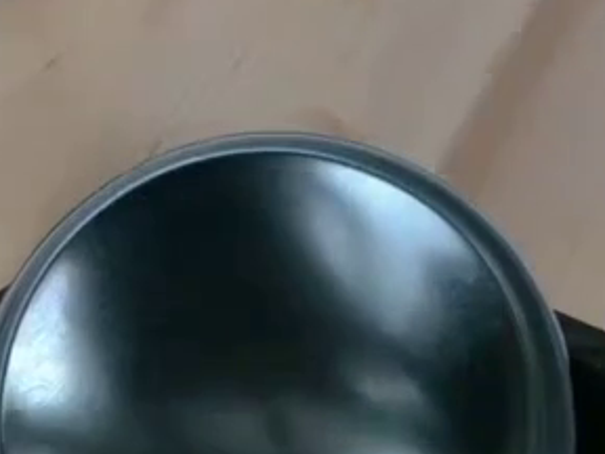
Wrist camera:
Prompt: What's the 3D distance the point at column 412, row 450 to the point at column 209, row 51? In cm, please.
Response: About 13.6 cm.

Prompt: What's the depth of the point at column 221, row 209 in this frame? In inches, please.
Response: About 3.3 in.

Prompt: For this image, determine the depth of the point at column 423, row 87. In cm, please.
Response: About 20.6 cm.

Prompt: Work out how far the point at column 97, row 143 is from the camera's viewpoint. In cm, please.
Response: About 18.5 cm.

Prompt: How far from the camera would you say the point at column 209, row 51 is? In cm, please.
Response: About 19.1 cm.

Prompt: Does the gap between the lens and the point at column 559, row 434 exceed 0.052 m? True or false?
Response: True.

